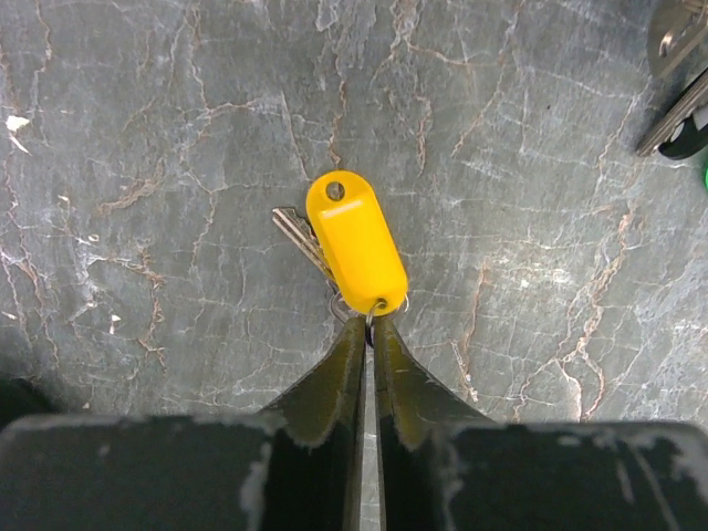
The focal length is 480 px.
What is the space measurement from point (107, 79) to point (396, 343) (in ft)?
0.386

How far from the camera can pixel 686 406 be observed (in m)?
0.160

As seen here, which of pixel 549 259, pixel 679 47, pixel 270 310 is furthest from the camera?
pixel 270 310

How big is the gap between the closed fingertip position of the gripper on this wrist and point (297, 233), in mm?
38

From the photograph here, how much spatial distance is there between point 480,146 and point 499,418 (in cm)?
9.9

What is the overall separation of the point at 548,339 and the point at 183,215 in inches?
5.06

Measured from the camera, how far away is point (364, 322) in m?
0.137

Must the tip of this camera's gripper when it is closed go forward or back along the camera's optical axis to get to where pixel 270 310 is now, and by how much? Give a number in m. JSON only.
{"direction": "forward", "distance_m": 0.020}

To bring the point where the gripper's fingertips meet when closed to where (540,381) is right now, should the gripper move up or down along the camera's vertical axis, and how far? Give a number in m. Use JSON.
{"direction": "down", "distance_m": 0.021}

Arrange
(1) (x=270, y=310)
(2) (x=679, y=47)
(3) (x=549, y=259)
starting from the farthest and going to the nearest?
(1) (x=270, y=310)
(3) (x=549, y=259)
(2) (x=679, y=47)

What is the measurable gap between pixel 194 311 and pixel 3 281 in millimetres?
74

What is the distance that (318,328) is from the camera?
16.9 centimetres

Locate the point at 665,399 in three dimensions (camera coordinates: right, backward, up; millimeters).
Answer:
(108, -160, -47)

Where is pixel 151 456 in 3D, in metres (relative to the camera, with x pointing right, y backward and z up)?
(-0.013, -0.032, -0.012)

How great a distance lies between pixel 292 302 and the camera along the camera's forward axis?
0.167 m

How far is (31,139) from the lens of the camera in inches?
6.25

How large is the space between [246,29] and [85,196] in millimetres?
78

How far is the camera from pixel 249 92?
0.468 feet

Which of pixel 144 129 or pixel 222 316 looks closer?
pixel 144 129

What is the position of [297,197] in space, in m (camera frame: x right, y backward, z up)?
(-0.018, -0.153, 0.022)

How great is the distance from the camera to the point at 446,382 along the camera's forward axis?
0.170 m

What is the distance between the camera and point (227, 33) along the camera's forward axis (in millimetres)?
137

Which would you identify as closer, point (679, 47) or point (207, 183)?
point (679, 47)

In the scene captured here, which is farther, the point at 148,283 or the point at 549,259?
the point at 148,283

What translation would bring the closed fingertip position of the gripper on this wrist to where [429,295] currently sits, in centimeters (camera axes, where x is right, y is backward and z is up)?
(2.1, -0.9, 0.9)

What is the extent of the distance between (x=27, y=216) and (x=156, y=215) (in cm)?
4.8

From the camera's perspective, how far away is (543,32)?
125 mm
